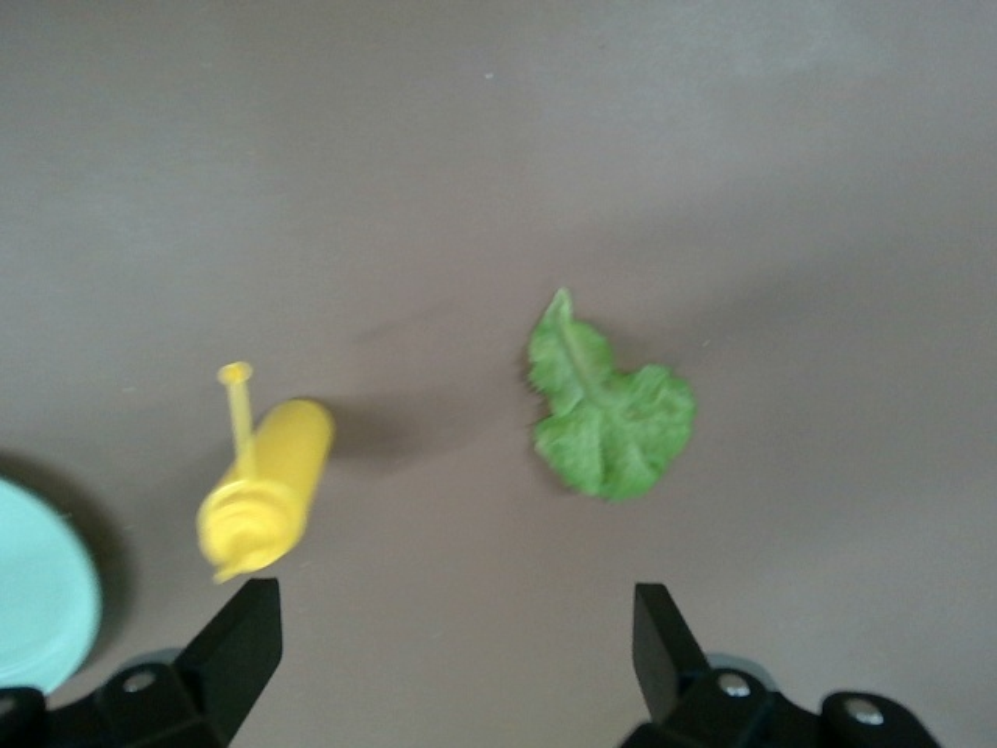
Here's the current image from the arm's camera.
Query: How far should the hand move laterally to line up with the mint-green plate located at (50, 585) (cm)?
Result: 31.0 centimeters to the left
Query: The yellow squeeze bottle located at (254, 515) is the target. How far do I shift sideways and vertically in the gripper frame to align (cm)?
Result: 10.6 centimeters to the left / 2.1 centimeters down
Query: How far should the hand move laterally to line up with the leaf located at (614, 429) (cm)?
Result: 9.8 centimeters to the right
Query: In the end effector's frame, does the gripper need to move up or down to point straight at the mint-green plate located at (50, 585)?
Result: down
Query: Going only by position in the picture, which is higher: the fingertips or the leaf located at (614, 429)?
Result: the leaf located at (614, 429)
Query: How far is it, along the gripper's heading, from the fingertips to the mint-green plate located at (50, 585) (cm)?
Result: about 25.4 centimeters
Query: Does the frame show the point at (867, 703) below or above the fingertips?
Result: below
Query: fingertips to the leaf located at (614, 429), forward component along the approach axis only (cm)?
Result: about 29.0 centimeters
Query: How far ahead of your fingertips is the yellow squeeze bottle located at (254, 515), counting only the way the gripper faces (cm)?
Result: about 12.2 centimeters
